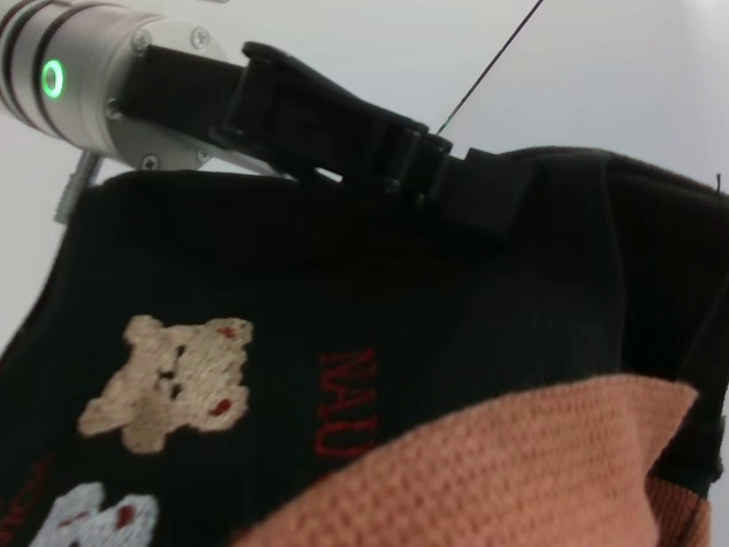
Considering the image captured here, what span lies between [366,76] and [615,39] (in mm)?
298

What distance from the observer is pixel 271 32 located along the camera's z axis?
0.76 metres

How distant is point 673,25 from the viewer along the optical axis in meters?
0.79

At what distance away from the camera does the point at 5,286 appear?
2.247ft

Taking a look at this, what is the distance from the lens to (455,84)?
0.91m

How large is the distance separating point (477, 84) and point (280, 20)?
292mm

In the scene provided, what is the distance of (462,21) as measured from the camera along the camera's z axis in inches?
35.09

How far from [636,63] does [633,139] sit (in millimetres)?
117

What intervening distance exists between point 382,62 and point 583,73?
23.8 cm

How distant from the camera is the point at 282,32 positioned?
30.29 inches

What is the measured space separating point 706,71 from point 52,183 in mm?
670

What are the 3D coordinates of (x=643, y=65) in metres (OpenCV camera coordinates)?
(0.312, -0.233, 0.785)

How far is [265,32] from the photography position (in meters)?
0.76

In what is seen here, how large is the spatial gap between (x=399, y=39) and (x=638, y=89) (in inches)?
11.14

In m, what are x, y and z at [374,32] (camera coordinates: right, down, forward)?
(0.012, -0.285, 0.831)

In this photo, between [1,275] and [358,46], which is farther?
[358,46]

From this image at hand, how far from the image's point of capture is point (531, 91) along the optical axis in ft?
2.84

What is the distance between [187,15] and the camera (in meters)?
0.71

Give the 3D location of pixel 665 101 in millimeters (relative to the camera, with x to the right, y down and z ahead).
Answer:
(317, -181, 739)

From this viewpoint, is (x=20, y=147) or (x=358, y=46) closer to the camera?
(x=20, y=147)
